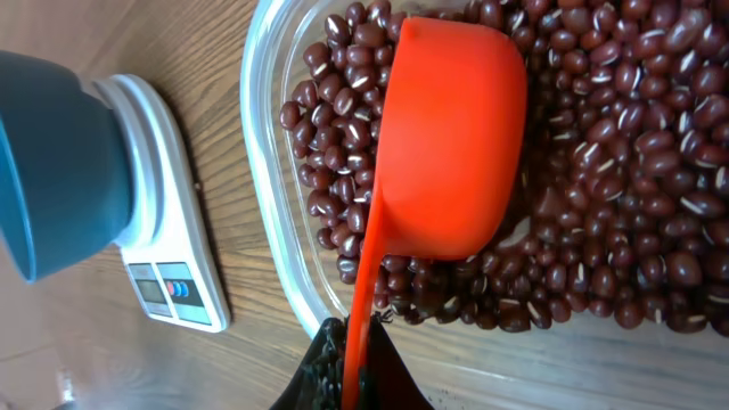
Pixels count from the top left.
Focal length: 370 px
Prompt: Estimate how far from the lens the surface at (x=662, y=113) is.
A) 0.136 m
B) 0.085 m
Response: B)

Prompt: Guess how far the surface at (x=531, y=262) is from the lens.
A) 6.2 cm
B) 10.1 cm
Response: B)

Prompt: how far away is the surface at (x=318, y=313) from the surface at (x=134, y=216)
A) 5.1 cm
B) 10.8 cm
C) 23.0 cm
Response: C)

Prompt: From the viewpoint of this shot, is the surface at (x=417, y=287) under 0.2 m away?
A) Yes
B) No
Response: A)

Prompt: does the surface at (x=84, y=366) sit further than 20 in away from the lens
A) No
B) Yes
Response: B)

